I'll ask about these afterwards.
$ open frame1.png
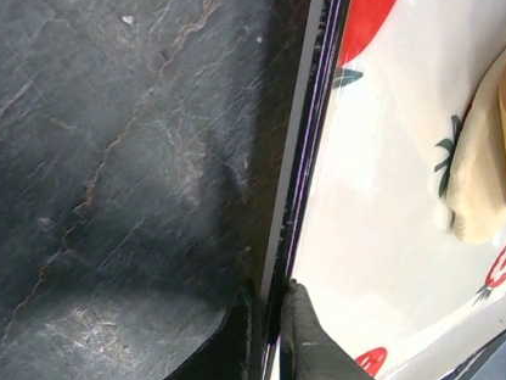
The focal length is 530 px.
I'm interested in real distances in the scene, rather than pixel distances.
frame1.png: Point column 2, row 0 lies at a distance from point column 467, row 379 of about 40.8 cm.
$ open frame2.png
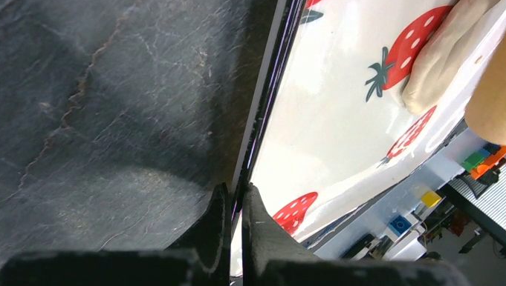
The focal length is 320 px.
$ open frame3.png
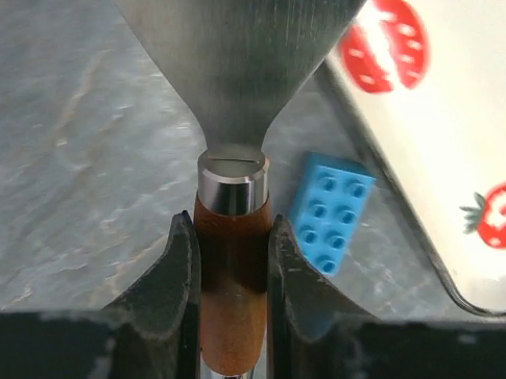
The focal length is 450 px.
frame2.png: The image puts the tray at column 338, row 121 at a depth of 17.9 cm.
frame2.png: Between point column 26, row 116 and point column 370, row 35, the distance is 12.7 cm.
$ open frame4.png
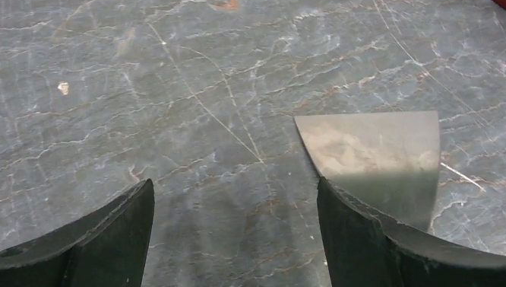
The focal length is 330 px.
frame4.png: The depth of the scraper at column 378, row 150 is 19.8 cm.
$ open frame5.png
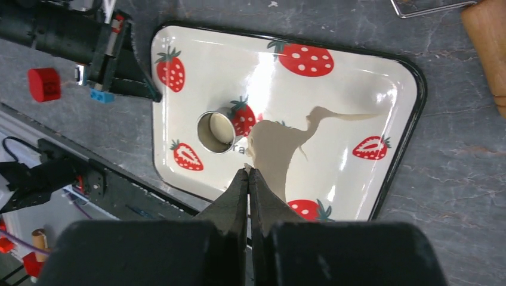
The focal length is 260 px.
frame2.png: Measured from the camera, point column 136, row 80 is 8.8 cm away.
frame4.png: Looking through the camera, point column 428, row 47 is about 22.7 cm away.
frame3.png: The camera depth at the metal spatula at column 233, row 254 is 13.0 cm.
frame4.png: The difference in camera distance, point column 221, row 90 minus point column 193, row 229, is 3.3 cm.
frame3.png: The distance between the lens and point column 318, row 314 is 7.7 cm.
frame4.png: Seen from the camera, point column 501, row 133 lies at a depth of 20.5 cm.
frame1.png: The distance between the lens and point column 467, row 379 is 38.8 cm.
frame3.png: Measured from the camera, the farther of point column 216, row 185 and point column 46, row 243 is point column 46, row 243.
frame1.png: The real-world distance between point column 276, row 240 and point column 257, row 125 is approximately 2.7 cm.
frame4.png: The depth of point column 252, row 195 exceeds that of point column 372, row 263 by 9.9 cm.
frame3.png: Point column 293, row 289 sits 8.9 cm from the camera.
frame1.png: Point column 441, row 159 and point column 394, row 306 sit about 7.2 cm from each other.
